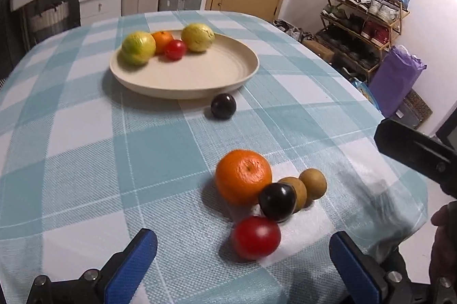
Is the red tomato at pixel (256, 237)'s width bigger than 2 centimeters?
Yes.
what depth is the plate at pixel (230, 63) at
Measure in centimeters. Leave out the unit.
27.4
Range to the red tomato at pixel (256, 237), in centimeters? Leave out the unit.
11.7
